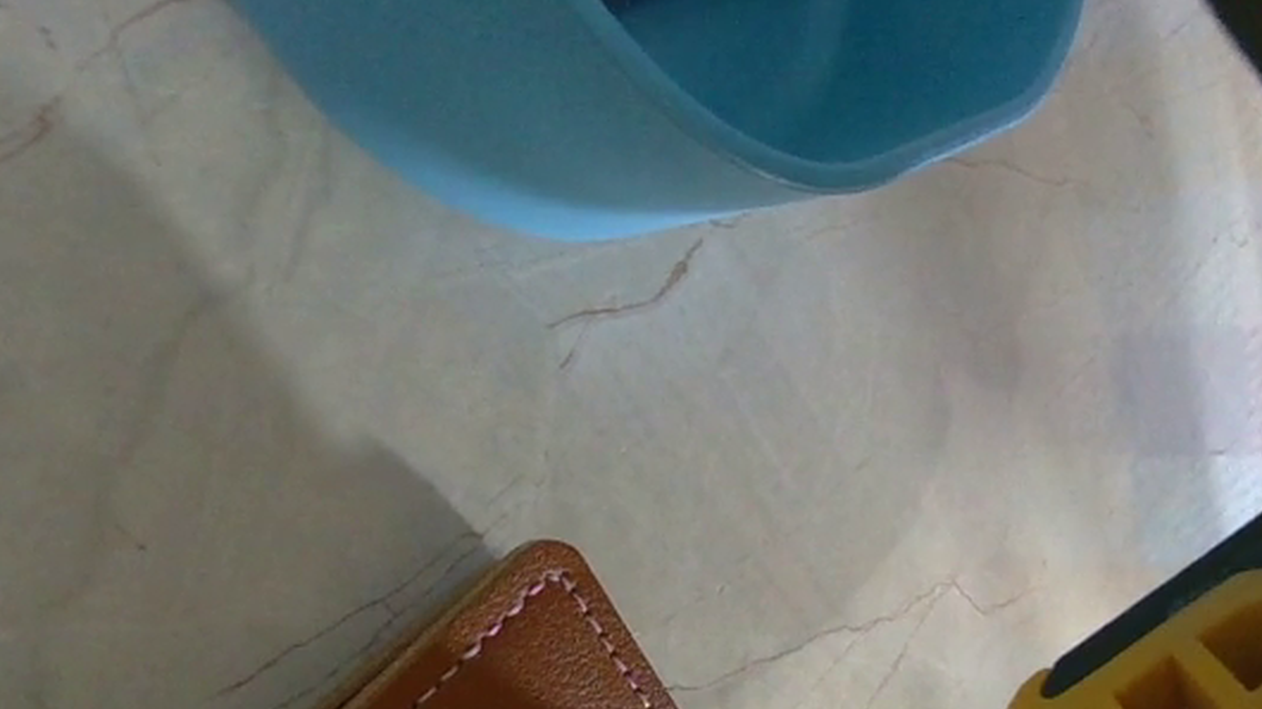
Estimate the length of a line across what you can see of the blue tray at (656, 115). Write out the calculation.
Actual size ≈ 8.5 cm
Opposite edges: (291, 71), (1058, 71)
Size in the image = 1058 - 291 = 767 px
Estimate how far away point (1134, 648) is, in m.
0.104
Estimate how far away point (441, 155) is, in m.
0.085
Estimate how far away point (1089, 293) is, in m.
0.226
